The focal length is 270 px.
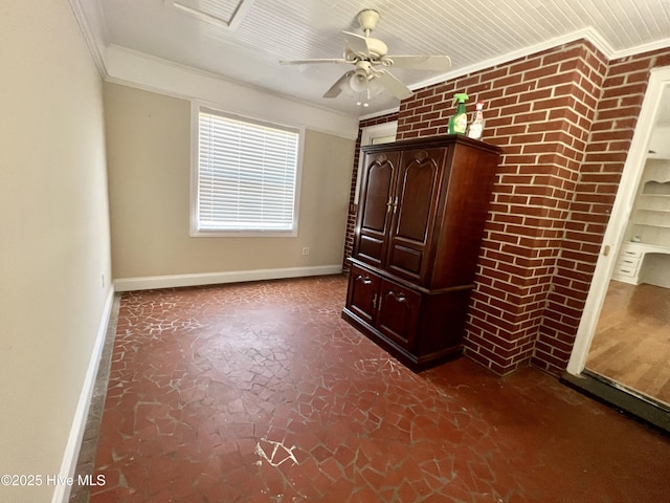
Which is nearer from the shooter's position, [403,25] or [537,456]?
[537,456]

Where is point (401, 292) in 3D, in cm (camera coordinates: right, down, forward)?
(56, 35, 229)

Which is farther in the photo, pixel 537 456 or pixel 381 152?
pixel 381 152

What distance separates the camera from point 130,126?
9.29 ft

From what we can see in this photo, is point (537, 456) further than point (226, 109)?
No

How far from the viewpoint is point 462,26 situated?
187cm

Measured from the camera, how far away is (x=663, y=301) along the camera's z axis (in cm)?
438

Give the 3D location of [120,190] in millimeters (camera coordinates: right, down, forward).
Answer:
(-2289, -655, 2902)

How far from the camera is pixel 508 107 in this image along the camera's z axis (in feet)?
6.99

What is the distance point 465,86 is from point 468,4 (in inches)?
32.4

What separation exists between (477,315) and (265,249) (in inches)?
111

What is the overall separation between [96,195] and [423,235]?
2.60 m

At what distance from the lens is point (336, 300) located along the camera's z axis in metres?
3.48

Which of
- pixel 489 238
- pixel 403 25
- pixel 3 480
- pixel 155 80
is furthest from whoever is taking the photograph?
pixel 155 80

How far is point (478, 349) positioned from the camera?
233 centimetres

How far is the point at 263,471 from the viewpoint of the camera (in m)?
1.28

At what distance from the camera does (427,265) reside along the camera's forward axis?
2.06 meters

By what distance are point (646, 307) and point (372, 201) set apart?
4.60 metres

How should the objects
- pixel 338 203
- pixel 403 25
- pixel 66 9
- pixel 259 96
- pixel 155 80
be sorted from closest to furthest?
pixel 66 9
pixel 403 25
pixel 155 80
pixel 259 96
pixel 338 203

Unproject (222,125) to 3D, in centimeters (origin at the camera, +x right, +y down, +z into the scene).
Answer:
(-138, -155, 333)

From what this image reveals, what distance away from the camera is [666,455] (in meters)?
1.57

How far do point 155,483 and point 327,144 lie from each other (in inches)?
157

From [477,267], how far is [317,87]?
263 centimetres
